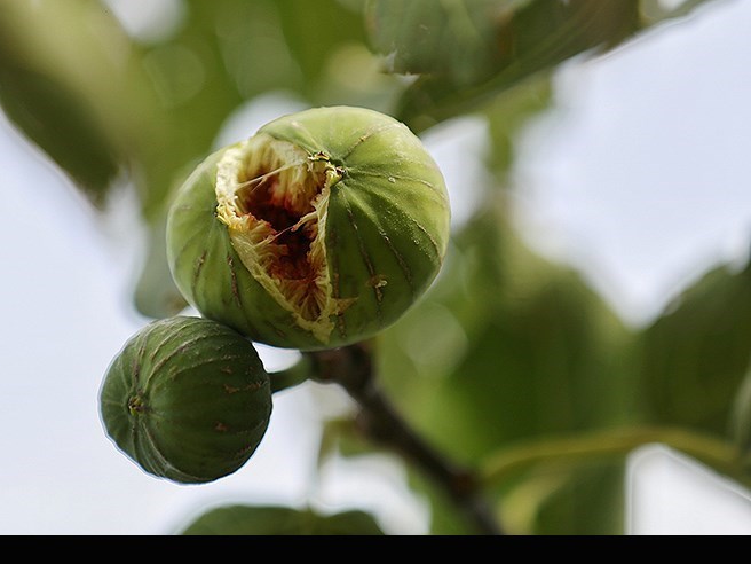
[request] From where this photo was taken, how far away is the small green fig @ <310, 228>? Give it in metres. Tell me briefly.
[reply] In this image, the depth of the small green fig @ <310, 228> is roughly 0.250 m.
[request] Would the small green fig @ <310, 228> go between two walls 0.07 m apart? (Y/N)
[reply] Y
